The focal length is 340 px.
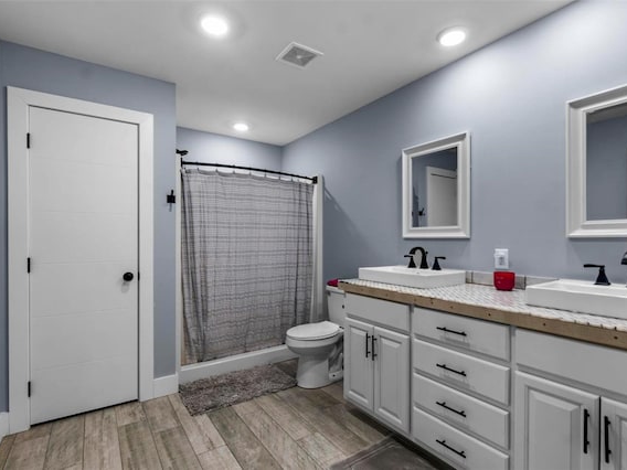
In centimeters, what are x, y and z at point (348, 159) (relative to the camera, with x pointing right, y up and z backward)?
(34, 73, -323)

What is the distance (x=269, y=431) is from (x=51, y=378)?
57.2 inches

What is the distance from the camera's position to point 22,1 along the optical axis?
5.81 feet

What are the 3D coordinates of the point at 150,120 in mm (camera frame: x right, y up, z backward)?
(-1195, 841, -2519)

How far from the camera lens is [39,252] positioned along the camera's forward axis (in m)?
2.19

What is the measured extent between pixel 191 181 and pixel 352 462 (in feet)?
7.57

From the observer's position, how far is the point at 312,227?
357 centimetres

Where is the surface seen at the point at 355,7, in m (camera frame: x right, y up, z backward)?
(0.23, 1.20, -1.77)

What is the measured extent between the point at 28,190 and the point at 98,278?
26.9 inches

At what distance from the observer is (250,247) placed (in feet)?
10.2

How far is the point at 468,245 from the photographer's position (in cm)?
216

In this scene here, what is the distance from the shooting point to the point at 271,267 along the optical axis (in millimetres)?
3236

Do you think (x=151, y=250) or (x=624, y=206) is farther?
(x=151, y=250)

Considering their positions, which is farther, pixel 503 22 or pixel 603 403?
pixel 503 22

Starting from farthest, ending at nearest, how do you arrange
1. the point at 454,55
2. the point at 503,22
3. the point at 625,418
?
the point at 454,55 > the point at 503,22 > the point at 625,418

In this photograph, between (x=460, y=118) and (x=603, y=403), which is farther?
(x=460, y=118)

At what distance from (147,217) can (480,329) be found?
228 centimetres

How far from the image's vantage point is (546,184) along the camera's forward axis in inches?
69.1

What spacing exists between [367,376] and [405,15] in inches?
82.3

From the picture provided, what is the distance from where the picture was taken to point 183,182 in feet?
9.22

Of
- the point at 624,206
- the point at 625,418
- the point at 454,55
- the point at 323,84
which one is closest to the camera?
the point at 625,418

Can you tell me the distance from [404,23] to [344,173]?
5.02 ft

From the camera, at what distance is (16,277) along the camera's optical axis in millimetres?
2116
